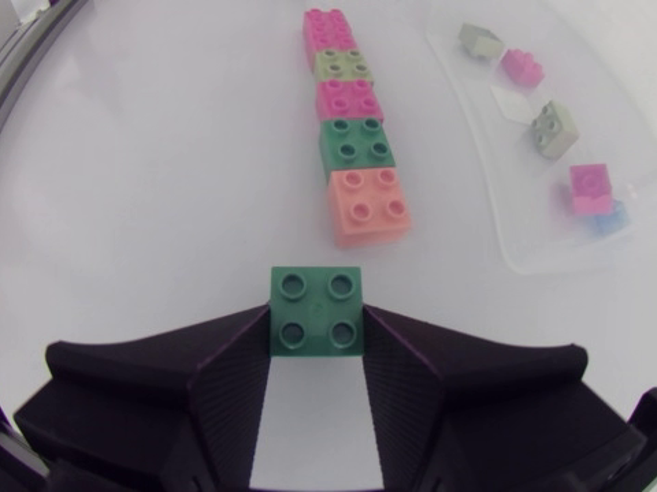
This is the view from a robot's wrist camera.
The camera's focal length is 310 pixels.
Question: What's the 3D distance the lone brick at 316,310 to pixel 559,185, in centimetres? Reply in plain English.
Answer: Looks like 20.9 centimetres.

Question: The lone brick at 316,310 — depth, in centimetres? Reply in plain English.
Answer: Approximately 9.9 centimetres.

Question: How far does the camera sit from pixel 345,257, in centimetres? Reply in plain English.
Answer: Close to 14.7 centimetres.

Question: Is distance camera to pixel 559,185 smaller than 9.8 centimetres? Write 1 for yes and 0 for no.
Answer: 0

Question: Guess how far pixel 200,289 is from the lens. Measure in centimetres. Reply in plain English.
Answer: Close to 13.2 centimetres.

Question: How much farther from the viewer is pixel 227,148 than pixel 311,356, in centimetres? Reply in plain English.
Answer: 6.7 centimetres.

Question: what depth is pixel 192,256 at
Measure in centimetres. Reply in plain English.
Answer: 13.7 centimetres, roughly.

